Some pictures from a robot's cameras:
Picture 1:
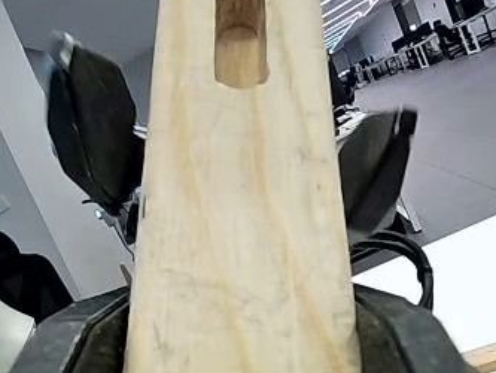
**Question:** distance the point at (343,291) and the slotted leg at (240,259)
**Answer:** That's roughly 1.9 cm.

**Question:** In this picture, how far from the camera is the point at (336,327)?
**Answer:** Approximately 7.4 cm.

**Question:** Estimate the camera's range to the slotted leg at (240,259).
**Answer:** It's about 8.0 cm away.

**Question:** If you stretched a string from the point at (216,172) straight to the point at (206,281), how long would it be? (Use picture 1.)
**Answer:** Estimated: 2.3 cm.

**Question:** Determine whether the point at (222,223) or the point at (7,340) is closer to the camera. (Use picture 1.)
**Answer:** the point at (222,223)

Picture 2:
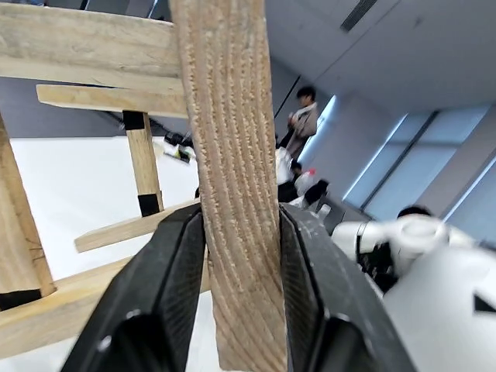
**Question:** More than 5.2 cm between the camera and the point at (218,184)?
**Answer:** yes

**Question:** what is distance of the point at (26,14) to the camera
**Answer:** 8.7 cm.

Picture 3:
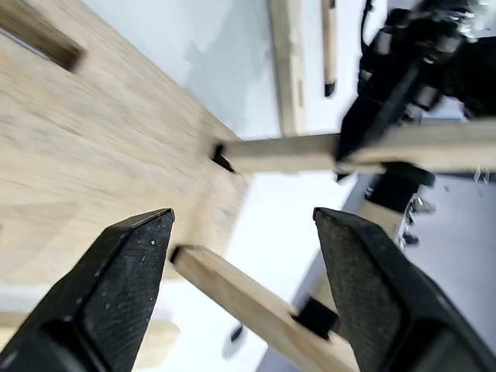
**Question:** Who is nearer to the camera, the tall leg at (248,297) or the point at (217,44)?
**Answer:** The tall leg at (248,297) is closer to the camera.

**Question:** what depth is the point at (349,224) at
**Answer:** The point at (349,224) sits about 7.4 cm away.

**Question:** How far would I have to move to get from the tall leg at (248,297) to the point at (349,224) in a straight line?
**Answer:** ~12.4 cm

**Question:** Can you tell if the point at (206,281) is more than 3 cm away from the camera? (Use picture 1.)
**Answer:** yes

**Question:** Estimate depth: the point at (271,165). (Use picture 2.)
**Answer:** Somewhere near 8.8 cm.

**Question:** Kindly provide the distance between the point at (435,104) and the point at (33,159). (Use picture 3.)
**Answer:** roughly 24.3 cm

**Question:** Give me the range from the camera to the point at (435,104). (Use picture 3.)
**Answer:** Estimated at 16.2 cm.

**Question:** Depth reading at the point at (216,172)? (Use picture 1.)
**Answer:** About 9.0 cm.

